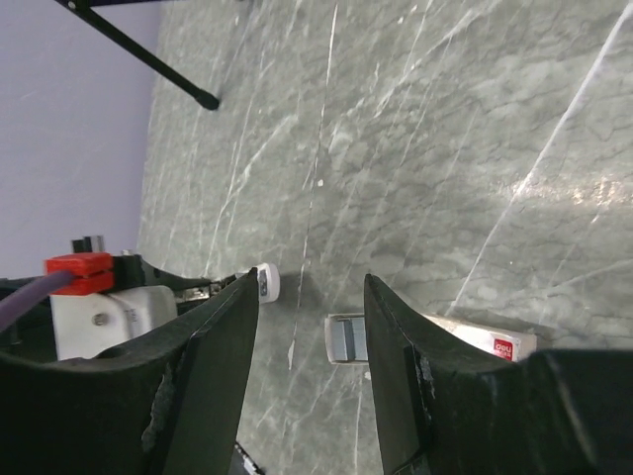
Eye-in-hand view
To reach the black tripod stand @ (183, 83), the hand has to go left.
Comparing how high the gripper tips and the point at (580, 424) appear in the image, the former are higher.
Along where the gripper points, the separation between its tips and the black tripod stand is 31.8 cm.
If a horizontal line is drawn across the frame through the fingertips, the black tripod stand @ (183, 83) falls above it.
